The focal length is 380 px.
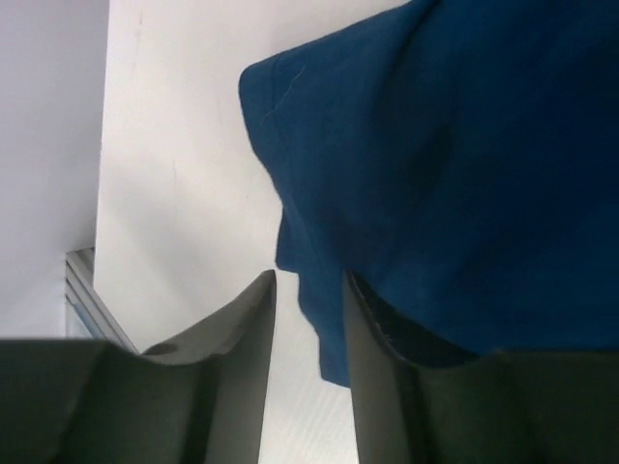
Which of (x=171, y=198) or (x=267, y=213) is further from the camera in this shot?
(x=171, y=198)

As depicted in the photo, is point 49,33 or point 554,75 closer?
point 554,75

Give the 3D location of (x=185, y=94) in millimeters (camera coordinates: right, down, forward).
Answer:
(-77, -81, 226)

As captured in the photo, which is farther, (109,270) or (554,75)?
(109,270)

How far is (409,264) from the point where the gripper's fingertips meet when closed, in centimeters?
4.1

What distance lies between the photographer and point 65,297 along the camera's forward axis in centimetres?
48.2

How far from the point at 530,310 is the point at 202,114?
19.0 cm

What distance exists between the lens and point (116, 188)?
1.020ft

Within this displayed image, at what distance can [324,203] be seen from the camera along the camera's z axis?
0.172 metres

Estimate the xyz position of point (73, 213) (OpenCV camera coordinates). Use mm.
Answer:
(-279, -19, 438)

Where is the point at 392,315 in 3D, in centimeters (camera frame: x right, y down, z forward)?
(2.0, 2.2, 9.8)

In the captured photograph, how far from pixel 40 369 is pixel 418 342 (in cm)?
6.6

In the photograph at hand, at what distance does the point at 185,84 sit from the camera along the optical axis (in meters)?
0.224

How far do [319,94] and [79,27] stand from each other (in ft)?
0.999

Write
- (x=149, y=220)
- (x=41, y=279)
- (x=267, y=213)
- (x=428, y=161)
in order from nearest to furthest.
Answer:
(x=428, y=161) → (x=267, y=213) → (x=149, y=220) → (x=41, y=279)

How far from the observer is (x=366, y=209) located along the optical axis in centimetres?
16.1

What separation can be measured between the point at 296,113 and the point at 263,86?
0.084ft

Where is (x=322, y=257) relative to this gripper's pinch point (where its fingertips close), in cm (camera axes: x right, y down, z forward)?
(0.6, -0.5, 3.3)

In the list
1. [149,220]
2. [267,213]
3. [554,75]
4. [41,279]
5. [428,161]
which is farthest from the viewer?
[41,279]

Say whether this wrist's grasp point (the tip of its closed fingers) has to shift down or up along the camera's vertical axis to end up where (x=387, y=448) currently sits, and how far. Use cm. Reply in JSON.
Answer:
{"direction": "down", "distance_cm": 2.2}

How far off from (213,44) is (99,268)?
11.40 inches

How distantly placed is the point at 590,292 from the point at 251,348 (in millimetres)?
103

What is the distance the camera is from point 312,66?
0.531 feet

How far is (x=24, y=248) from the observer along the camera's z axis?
42.3 centimetres

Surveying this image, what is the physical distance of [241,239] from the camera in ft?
0.739

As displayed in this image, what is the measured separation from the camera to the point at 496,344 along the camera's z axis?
0.462ft

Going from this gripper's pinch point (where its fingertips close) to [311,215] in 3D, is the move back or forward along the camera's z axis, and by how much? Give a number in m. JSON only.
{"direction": "forward", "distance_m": 0.028}
